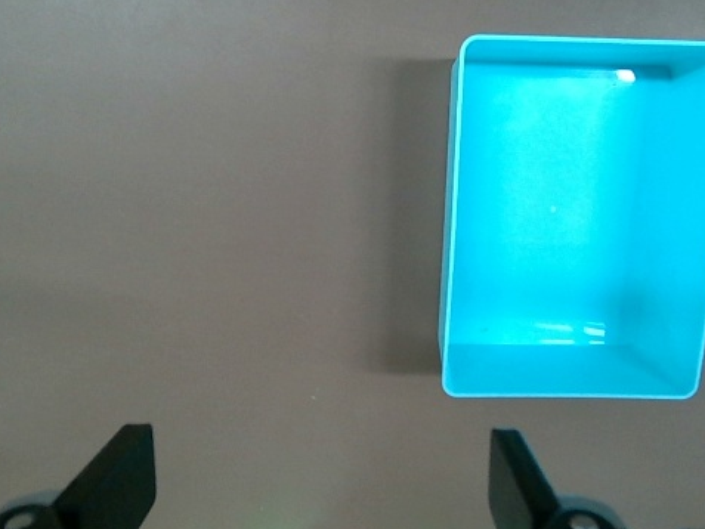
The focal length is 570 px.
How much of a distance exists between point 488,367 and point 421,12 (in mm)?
360

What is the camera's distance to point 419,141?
0.575 metres

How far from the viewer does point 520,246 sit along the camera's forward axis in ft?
1.973

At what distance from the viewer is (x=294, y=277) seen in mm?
615

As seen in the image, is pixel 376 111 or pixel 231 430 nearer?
pixel 376 111

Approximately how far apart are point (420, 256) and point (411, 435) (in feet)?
0.691

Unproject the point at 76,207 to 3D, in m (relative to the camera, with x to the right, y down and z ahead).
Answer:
(-0.288, -0.060, 0.598)

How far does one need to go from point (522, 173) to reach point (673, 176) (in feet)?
0.469

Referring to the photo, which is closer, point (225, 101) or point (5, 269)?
point (225, 101)

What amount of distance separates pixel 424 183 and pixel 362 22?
171mm

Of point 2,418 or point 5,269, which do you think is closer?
point 5,269

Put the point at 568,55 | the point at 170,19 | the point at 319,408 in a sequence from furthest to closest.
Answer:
the point at 319,408 → the point at 170,19 → the point at 568,55

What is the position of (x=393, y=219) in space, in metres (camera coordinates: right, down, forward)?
(0.043, -0.048, 0.597)

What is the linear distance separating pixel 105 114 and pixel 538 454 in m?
0.601

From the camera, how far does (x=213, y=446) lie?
66.9 centimetres

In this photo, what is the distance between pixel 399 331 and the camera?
2.064ft

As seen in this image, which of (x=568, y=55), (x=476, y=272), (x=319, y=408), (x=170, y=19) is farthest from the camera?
(x=319, y=408)

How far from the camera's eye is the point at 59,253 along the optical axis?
61.2cm

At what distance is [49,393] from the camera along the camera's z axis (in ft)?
2.146

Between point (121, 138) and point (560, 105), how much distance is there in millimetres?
446

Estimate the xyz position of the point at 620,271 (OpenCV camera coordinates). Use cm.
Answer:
(28.7, 0.7, 60.6)

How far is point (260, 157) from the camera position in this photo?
0.582m

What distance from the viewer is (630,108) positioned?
1.843 ft
